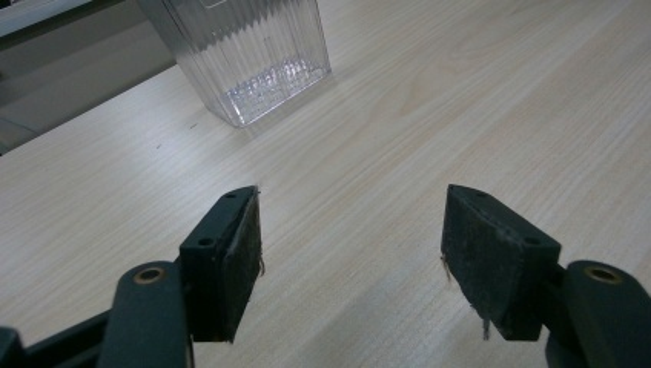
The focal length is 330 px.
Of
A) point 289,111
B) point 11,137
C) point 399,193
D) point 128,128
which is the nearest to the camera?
point 399,193

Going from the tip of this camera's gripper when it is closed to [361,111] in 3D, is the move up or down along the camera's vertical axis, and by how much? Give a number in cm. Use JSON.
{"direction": "up", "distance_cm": 5.8}

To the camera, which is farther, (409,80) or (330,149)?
(409,80)

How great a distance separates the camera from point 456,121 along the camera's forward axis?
193 mm

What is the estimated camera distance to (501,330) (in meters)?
0.07

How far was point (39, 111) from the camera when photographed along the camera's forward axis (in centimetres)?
121.7

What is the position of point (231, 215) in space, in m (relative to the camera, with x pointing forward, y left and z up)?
(0.083, 0.023, -0.008)

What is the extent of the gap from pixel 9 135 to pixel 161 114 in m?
1.32

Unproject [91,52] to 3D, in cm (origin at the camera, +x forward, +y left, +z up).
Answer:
(123.3, 87.3, 49.2)

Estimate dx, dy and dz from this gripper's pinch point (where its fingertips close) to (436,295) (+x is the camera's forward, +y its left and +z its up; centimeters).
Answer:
(1.0, -3.2, -3.4)

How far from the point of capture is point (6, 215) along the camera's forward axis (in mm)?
254

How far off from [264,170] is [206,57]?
3.35 inches

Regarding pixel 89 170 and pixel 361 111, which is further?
pixel 89 170

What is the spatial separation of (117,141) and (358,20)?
27.3 centimetres

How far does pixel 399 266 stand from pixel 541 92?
0.14 m

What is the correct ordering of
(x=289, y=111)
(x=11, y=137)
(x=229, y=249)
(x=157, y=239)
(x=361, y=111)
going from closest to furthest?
(x=229, y=249) < (x=157, y=239) < (x=361, y=111) < (x=289, y=111) < (x=11, y=137)

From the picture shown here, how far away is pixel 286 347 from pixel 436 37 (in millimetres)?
268

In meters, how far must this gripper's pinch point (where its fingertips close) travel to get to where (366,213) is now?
0.05

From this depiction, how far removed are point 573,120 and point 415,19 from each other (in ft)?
0.68

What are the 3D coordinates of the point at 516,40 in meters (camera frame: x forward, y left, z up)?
(0.244, -0.141, 0.106)

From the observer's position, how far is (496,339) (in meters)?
0.11

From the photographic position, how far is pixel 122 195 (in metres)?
0.23

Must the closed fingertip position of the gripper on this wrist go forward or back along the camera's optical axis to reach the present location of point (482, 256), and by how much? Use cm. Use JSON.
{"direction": "back", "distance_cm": 3.4}

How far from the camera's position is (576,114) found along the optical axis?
0.566 ft

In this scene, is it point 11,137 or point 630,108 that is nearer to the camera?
point 630,108

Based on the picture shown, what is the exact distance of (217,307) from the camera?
0.07 m

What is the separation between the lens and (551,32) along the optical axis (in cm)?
23.9
